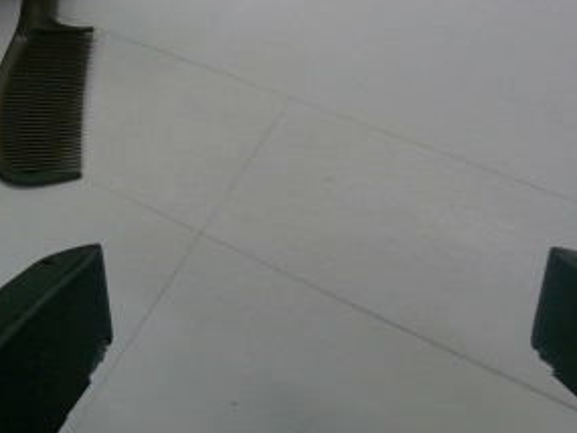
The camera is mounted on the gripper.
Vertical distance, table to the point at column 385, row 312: 0.0 cm.
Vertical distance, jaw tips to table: 7.9 cm.
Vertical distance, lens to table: 18.4 cm.
